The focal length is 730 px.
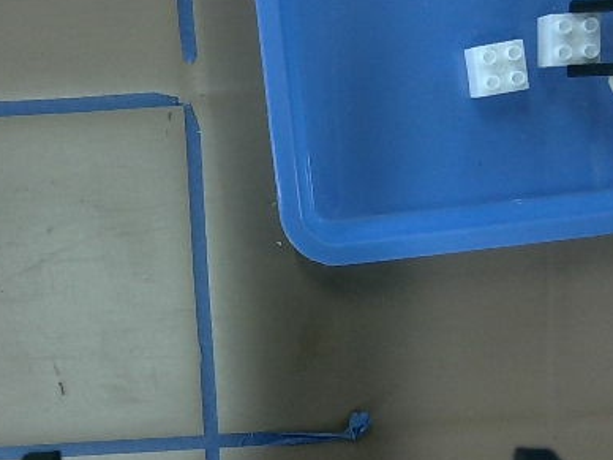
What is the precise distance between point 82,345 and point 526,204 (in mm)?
318

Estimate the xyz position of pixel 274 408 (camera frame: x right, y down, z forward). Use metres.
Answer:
(-0.023, 0.125, 0.522)

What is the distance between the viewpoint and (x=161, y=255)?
19.59 inches

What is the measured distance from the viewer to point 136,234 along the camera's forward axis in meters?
0.494

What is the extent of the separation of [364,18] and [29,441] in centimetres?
37.4

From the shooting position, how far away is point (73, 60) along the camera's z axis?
0.472 m

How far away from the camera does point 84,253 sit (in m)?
0.493

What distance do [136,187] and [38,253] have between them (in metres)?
0.082

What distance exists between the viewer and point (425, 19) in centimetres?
48.7

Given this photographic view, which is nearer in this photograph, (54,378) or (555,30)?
(555,30)

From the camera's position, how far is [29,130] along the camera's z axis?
47.6 centimetres

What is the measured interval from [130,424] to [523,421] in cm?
27.7

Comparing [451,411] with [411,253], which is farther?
[451,411]

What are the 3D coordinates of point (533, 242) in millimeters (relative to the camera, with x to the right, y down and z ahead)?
(145, 8, 487)

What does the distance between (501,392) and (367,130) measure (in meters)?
0.208

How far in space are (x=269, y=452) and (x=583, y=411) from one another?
22.3cm

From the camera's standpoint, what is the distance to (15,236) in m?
0.486

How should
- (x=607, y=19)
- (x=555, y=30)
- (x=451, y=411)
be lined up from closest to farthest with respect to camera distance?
(x=555, y=30), (x=607, y=19), (x=451, y=411)

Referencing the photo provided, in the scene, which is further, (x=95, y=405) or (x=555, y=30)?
(x=95, y=405)

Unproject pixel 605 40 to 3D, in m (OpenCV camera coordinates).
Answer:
(0.198, -0.126, 0.499)

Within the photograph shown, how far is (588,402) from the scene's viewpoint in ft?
1.772

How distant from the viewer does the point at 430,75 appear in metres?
0.493

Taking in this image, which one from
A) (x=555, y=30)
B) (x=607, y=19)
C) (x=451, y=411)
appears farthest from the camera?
(x=451, y=411)
